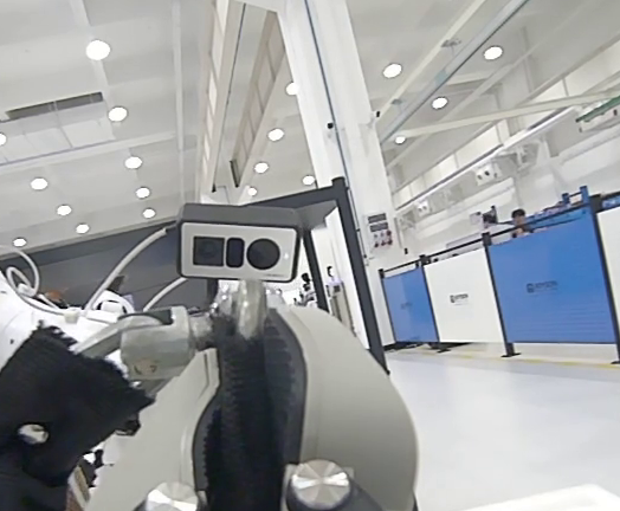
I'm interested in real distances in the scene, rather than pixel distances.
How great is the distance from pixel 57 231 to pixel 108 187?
756 millimetres

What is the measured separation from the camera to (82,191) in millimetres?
6456

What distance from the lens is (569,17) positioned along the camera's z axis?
5.46 meters

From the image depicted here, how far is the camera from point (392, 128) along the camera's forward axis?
5.80 meters

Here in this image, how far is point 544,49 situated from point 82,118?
14.916 feet

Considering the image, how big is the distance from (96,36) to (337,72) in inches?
90.22

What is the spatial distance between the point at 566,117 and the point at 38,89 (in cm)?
506.2

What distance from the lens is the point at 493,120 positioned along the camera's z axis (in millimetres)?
6154

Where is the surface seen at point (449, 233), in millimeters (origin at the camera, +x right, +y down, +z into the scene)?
(1388, -190, 6151)

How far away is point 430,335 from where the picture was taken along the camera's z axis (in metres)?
5.74

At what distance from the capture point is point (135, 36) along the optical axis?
5.16 meters

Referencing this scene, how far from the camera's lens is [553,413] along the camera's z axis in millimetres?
3037

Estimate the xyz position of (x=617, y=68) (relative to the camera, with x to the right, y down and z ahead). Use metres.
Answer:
(2.747, -1.670, 5.611)

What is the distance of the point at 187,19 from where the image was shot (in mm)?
5171

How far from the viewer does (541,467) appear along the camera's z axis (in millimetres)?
2237

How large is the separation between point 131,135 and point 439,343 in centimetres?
404.1

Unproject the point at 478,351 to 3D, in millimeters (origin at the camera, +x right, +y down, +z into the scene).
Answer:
(1562, 939, 5463)
